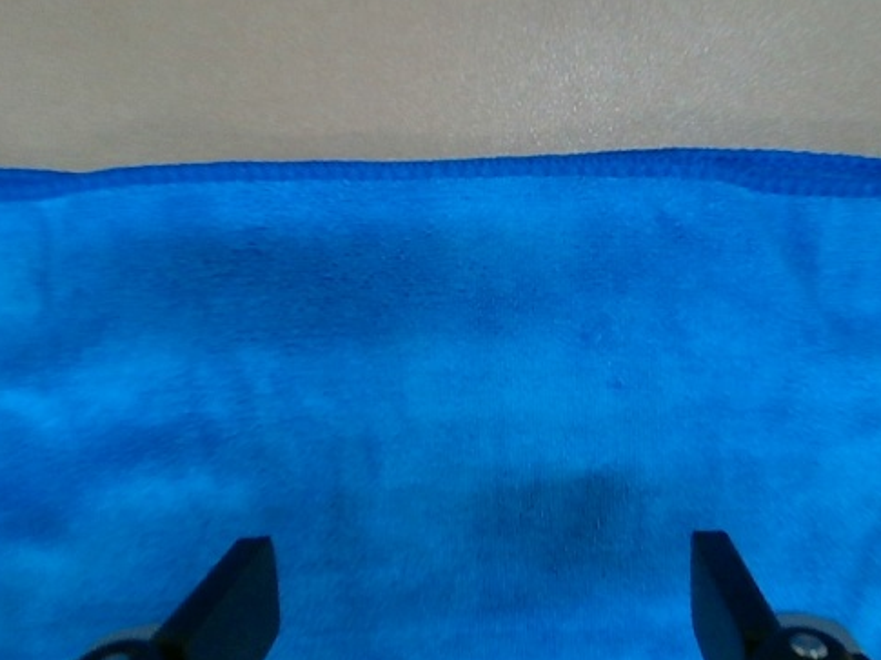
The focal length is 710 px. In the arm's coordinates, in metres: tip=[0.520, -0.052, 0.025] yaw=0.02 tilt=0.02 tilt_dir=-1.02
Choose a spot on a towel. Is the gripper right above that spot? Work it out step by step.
Towel: at (475, 419)
Going straight down, the gripper lands at: (489, 503)
Error right in the picture: about -0.004 m
Error up in the picture: about 0.024 m
Picture right, in the arm's axes = (cos(yaw), sin(yaw)) = (cos(0.02), sin(0.02)) = (1.000, 0.020)
Picture up, in the arm's axes = (-sin(yaw), cos(yaw)) = (-0.020, 1.000)
Move = error right * picture right + error up * picture up = -0.004 * (1.000, 0.020) + 0.024 * (-0.020, 1.000) = (-0.004, 0.024) m
Goal = tip + move = (0.520, -0.052) + (-0.004, 0.024) = (0.516, -0.028) m
Length of the move = sqrt((-0.004)^2 + 0.024^2) = 0.024 m
Lined up (within 0.02 m)? 0.024 >= 0.02, so no
